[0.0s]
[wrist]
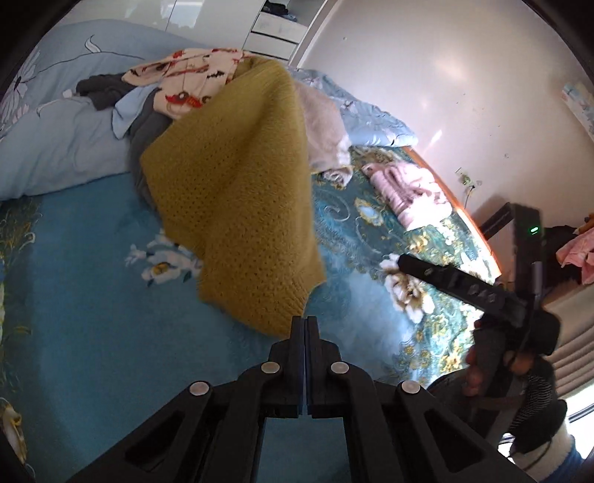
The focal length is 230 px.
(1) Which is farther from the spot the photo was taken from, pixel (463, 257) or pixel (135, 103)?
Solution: Of pixel (463, 257) and pixel (135, 103), the camera is farther from pixel (463, 257).
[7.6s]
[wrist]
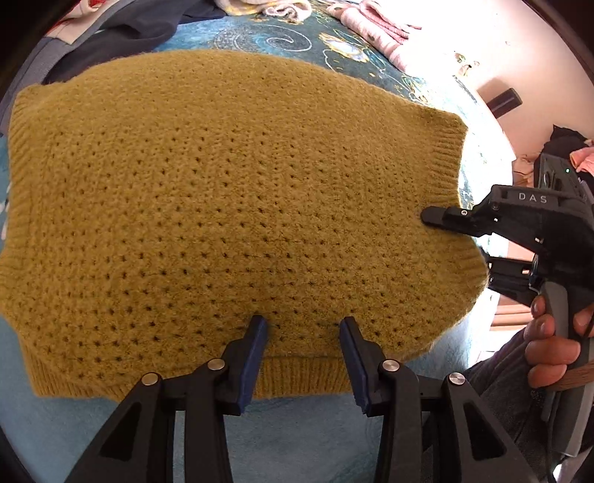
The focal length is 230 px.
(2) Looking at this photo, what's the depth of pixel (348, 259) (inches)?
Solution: Pixel (348, 259) is at a depth of 5.9 inches.
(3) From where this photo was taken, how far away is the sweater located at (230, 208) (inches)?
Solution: From where the picture was taken, the sweater located at (230, 208) is about 5.1 inches away.
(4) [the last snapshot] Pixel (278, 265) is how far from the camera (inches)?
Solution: The estimated depth of pixel (278, 265) from the camera is 5.3 inches.
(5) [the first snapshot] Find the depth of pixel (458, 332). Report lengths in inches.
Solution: From the look of it, pixel (458, 332) is 18.0 inches from the camera.
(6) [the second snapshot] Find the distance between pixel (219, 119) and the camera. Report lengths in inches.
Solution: The estimated depth of pixel (219, 119) from the camera is 5.5 inches.
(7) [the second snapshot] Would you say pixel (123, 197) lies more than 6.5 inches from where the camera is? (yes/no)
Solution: No.
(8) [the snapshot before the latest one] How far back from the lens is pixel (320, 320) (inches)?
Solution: The distance from the camera to pixel (320, 320) is 13.0 inches.
